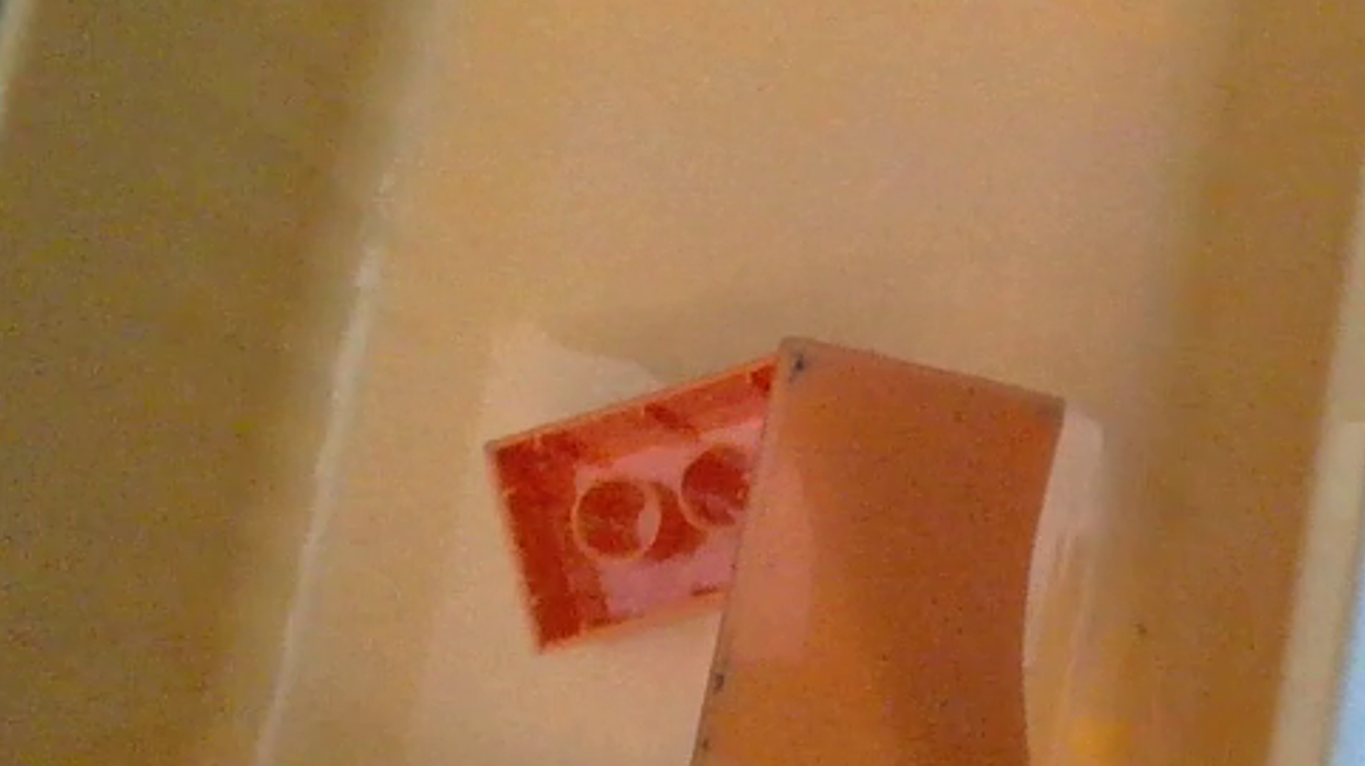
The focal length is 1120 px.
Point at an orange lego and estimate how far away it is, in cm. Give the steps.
Position in the image: (625, 497)
Opposite edges: (624, 405), (684, 603)
Size in the image = √((684 - 624)² + (603 - 405)²) = 207 px
True size ≈ 3.0 cm
Distance = focal length · true size / size in the image = 1120 · 3.0 / 207 = 16.2 cm
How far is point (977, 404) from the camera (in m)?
0.086
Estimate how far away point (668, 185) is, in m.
0.185
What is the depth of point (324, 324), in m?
0.185
